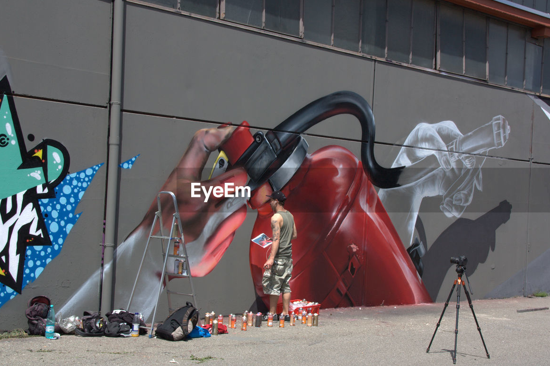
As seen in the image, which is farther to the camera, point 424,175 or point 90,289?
point 424,175

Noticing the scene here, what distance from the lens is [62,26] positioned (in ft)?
23.5

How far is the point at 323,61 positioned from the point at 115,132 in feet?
13.4

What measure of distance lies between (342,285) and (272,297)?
1852 mm

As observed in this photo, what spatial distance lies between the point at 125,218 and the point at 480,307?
7384mm

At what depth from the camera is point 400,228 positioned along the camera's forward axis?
416 inches

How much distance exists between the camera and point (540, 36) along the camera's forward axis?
1283 cm

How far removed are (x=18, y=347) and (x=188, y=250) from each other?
277cm

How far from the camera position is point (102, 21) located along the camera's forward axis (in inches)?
293

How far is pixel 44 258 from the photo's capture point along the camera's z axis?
6983 millimetres

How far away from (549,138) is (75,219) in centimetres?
1146

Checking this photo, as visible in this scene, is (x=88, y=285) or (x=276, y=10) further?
(x=276, y=10)

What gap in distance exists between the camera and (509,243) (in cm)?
1241

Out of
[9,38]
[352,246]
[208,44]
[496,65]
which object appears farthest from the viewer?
[496,65]

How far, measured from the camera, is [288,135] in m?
9.16

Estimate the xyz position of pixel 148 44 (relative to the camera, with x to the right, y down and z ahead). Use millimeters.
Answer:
(-1874, -2059, 7818)

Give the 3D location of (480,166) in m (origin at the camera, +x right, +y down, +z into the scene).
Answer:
(4.61, -0.36, 11.92)

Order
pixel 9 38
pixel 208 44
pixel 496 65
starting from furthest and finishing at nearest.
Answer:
pixel 496 65 → pixel 208 44 → pixel 9 38

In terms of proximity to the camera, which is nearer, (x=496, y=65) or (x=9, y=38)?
(x=9, y=38)

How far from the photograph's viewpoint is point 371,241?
399 inches

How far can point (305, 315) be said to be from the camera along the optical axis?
8.42m

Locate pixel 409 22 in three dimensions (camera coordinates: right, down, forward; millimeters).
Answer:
(2737, -3263, 10827)

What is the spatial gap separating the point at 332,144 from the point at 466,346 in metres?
4.12
